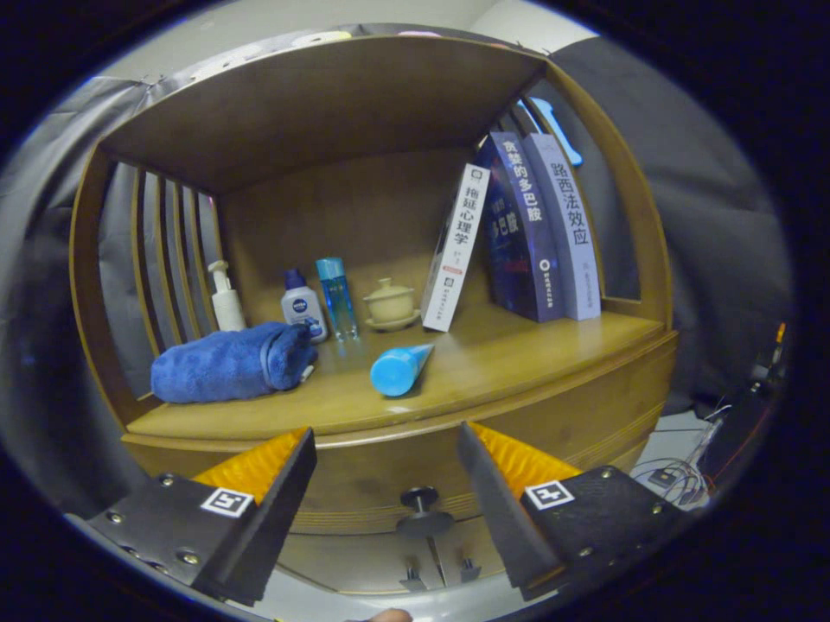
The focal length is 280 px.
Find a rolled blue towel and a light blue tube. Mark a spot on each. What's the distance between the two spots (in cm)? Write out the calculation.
Rolled blue towel: at (229, 363), depth ≈ 22.6 cm
Light blue tube: at (399, 369), depth ≈ 18.7 cm
Offset in the image plane ≈ 15.1 cm
Depth offset = 22.6 - 18.7 = 3.9 cm
Straight-line distance = sqrt(offset in the image plane^2 + depth offset^2) = sqrt(15.1^2 + 3.9^2) = 15.6 cm
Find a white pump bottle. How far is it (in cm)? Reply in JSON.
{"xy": [226, 298], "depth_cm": 40.1}
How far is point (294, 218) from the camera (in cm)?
47.4
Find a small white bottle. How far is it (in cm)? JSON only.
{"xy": [303, 307], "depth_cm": 43.7}
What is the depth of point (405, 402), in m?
0.186
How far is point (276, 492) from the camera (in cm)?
7.7
